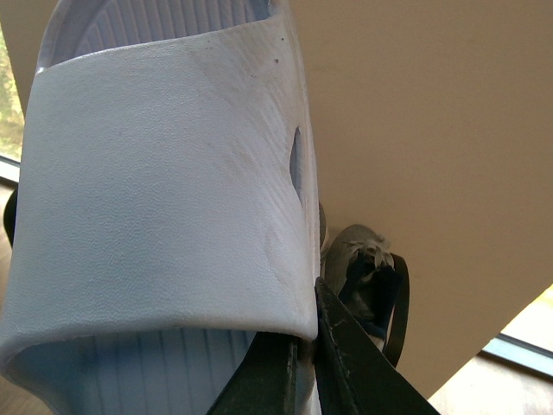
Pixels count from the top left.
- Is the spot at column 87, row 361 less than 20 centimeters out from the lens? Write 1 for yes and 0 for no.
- 1
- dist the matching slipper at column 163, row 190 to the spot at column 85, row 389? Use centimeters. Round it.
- 8 centimeters.
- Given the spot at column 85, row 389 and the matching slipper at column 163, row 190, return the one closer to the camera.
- The matching slipper at column 163, row 190.
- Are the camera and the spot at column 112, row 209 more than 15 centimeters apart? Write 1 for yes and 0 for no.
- 0
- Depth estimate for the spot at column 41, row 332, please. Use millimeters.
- 66 millimeters.
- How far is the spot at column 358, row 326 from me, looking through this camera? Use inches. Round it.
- 3 inches.
